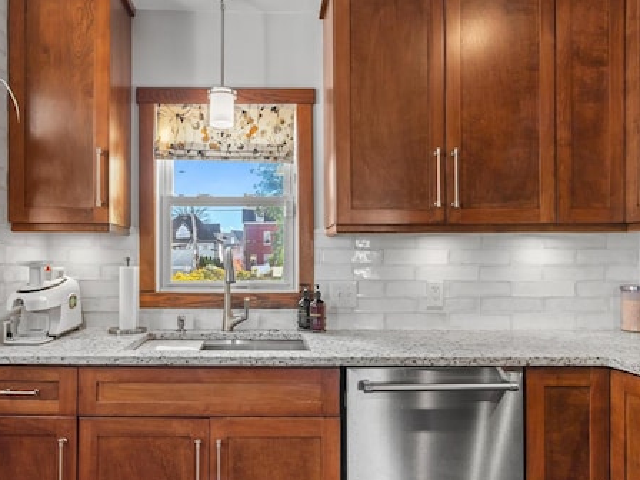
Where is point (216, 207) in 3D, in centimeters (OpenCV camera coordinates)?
(-55, -17, 301)

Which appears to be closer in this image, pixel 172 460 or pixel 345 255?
pixel 172 460

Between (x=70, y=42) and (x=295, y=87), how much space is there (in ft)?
3.62

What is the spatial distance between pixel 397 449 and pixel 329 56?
5.76 feet

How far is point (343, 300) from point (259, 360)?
892 millimetres

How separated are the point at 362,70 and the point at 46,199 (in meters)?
1.52

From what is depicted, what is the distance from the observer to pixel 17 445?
6.72 feet

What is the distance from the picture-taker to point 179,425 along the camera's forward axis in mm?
2101

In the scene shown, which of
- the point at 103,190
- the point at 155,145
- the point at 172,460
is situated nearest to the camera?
the point at 172,460

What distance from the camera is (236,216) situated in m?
3.02

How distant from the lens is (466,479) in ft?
7.14

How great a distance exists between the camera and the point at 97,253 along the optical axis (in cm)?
282

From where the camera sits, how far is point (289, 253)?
3.02 m

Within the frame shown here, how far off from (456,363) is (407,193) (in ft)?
2.60

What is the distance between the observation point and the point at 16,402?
2061 mm

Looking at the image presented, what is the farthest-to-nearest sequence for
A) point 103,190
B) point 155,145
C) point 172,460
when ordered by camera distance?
1. point 155,145
2. point 103,190
3. point 172,460

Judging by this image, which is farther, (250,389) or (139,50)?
(139,50)

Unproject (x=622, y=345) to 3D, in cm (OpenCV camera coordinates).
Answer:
(127, 45, 253)

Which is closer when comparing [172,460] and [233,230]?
[172,460]

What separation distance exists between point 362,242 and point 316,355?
92 cm

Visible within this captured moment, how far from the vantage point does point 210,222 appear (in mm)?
3002

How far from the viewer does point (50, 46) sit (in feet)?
8.18

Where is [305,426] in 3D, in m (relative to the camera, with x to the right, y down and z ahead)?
(-0.06, 0.71, 2.14)
